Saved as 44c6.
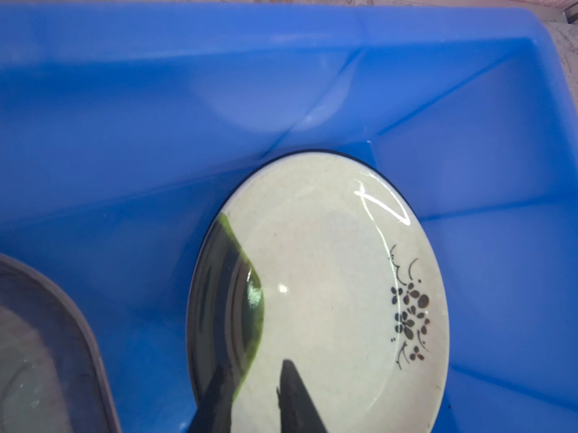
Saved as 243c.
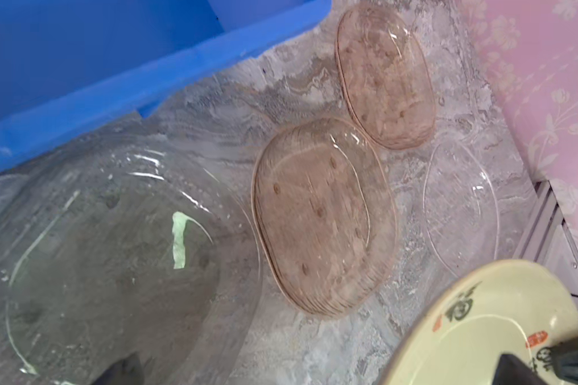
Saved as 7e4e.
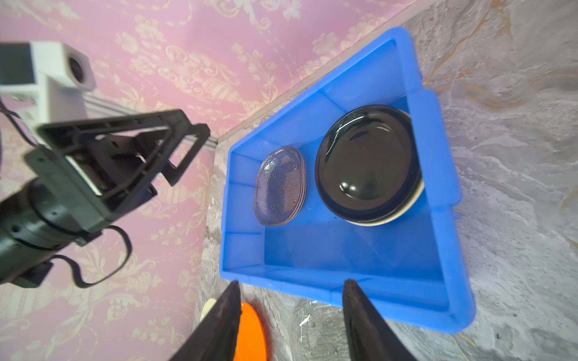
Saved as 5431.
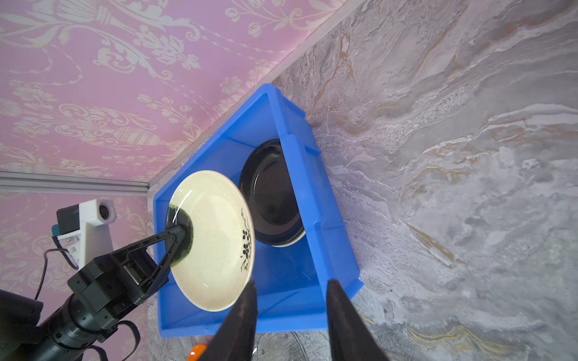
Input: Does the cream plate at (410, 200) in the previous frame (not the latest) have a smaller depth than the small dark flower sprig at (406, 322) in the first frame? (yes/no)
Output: no
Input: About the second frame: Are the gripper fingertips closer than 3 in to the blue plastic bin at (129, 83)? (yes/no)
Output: no
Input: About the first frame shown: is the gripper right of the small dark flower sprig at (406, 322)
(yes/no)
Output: no
